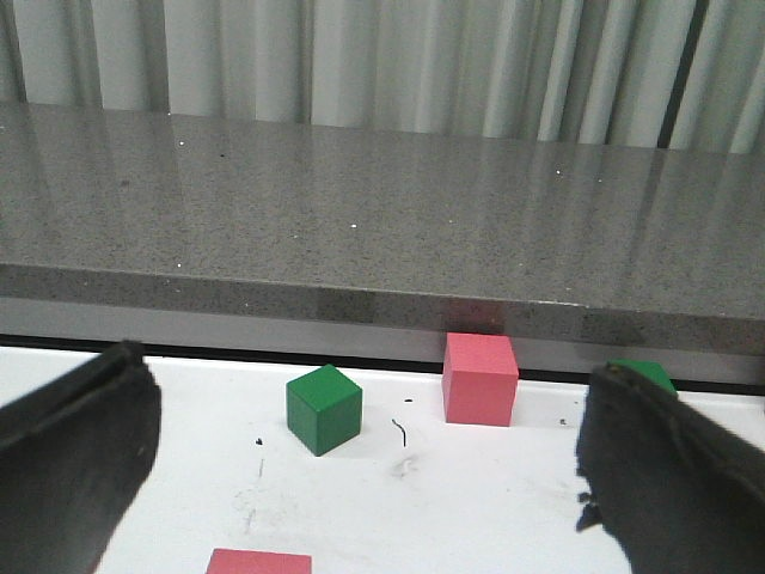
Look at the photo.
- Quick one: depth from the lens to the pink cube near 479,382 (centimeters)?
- 52.0 cm
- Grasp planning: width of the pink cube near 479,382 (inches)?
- 2.7 in
